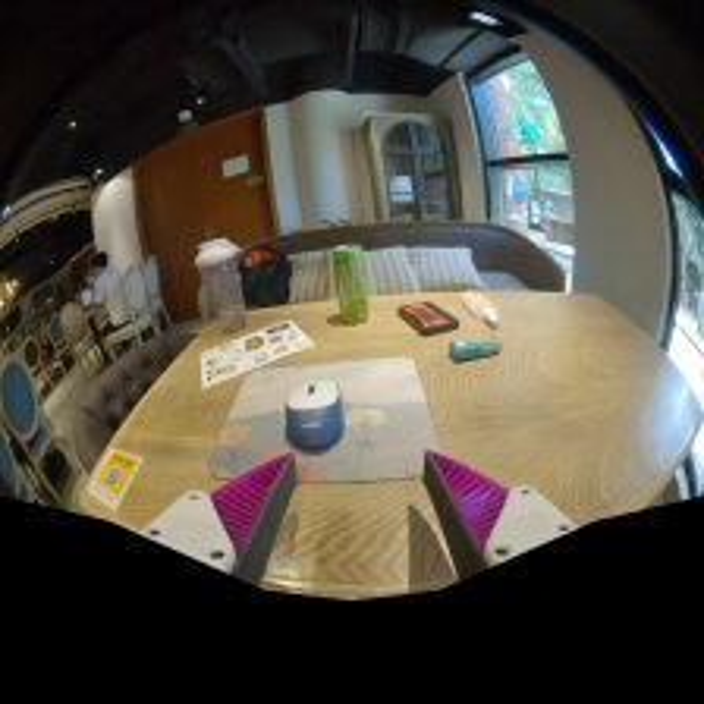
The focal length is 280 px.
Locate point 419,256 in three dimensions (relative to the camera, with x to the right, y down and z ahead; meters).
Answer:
(0.359, -0.509, 1.382)

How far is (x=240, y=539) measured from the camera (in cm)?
7.2

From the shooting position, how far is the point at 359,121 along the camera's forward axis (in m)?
2.212

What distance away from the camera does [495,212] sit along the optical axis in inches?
78.25

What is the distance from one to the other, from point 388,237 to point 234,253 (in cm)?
115.6

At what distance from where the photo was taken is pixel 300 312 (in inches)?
25.78

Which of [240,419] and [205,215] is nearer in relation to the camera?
[240,419]

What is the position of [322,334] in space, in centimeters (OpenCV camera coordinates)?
(-5.9, -3.2, 53.5)

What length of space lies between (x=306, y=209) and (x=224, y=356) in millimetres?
2670

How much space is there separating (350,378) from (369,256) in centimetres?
113.6

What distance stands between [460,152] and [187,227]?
10.488ft

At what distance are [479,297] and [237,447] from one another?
54.7cm

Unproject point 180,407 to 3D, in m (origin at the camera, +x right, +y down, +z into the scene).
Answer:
(-0.278, 0.090, 0.375)

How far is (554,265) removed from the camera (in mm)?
1007

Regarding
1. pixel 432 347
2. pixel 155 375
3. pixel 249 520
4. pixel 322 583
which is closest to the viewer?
pixel 249 520

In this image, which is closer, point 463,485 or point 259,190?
point 463,485

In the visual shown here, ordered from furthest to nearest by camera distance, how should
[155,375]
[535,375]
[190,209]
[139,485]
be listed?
1. [190,209]
2. [155,375]
3. [535,375]
4. [139,485]

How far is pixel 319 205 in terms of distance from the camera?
2.640 metres

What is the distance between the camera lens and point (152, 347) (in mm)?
761

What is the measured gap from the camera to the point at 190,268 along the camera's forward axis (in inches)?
114.37

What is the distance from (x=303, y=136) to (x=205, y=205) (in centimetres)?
139.1

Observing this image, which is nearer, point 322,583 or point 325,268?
point 322,583

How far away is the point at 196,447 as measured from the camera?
297mm
